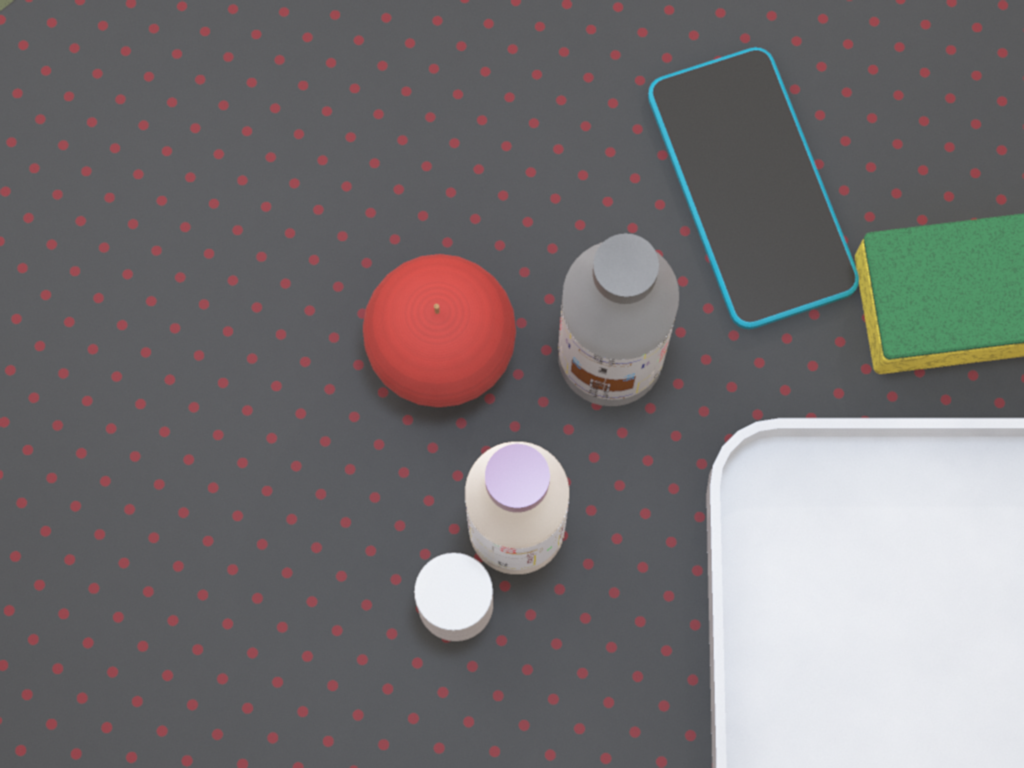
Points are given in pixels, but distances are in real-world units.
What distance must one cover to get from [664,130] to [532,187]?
0.077 m

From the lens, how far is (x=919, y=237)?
1.147m

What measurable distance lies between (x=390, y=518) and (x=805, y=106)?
1.045 feet

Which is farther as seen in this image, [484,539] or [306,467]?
[306,467]

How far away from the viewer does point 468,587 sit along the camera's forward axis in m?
1.097

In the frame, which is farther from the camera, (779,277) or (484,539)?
(779,277)

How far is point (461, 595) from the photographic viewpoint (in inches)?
43.15

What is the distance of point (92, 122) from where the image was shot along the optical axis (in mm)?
1201

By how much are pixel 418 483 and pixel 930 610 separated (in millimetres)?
272

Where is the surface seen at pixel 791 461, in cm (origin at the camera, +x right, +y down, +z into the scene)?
(14.6, 4.0, 115.3)

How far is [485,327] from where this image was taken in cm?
110.5

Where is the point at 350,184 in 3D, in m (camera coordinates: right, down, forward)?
(-0.087, -0.108, 1.192)

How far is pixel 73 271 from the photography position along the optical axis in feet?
3.874

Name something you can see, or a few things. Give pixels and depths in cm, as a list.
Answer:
- cylinder (454, 596): 109.6 cm
- phone (753, 188): 118.3 cm

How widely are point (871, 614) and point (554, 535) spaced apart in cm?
18.0

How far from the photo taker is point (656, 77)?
1207mm

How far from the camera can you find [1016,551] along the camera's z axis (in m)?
1.141
